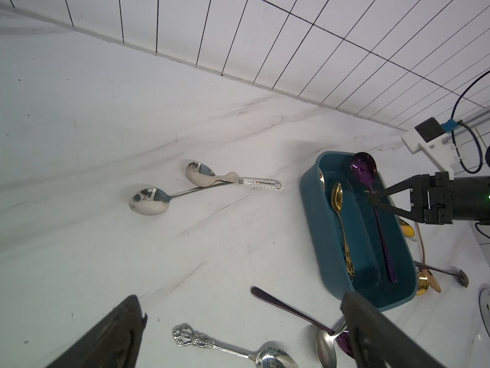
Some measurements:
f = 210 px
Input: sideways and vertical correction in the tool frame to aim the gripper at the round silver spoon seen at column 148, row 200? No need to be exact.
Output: left: 5 inches and down: 2 inches
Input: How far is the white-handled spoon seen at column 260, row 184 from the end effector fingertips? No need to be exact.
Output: 11 inches
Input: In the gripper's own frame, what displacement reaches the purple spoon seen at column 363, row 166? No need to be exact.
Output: right: 9 inches, down: 2 inches and forward: 11 inches
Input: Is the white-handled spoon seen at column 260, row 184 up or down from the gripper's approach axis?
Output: down
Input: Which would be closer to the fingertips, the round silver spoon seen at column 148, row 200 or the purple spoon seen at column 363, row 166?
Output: the round silver spoon
